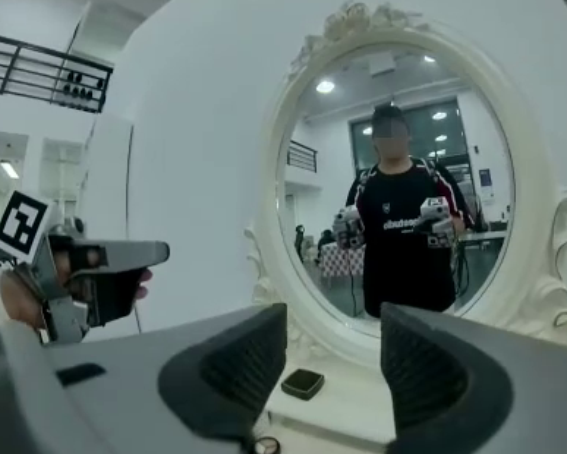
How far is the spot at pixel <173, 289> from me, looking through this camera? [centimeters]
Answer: about 92.7 cm
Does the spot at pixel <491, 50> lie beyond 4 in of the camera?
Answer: yes
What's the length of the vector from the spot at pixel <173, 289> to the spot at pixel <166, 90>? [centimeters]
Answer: about 94.4 cm
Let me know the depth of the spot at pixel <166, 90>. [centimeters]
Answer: about 96.9 cm
